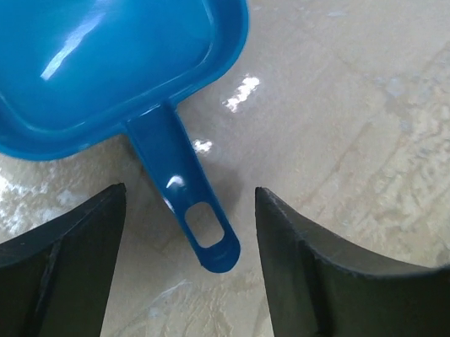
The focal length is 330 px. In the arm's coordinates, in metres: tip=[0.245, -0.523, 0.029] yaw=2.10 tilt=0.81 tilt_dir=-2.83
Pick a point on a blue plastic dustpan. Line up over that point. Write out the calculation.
Blue plastic dustpan: at (84, 35)
Going straight down, the gripper lands at: (189, 193)
Error right in the picture: about -0.044 m
Error up in the picture: about 0.069 m
Picture right, in the arm's axes = (cos(yaw), sin(yaw)) = (cos(2.10), sin(2.10)) = (-0.505, 0.863)
Picture up, in the arm's axes = (-sin(yaw), cos(yaw)) = (-0.863, -0.505)
Move = error right * picture right + error up * picture up = -0.044 * (-0.505, 0.863) + 0.069 * (-0.863, -0.505) = (-0.037, -0.073) m
Goal = tip + move = (0.245, -0.523) + (-0.037, -0.073) = (0.208, -0.596) m
Distance to move = sqrt((-0.037)^2 + (-0.073)^2) = 0.082 m
Lined up to begin with (within 0.02 m)? 0.082 >= 0.02, so no
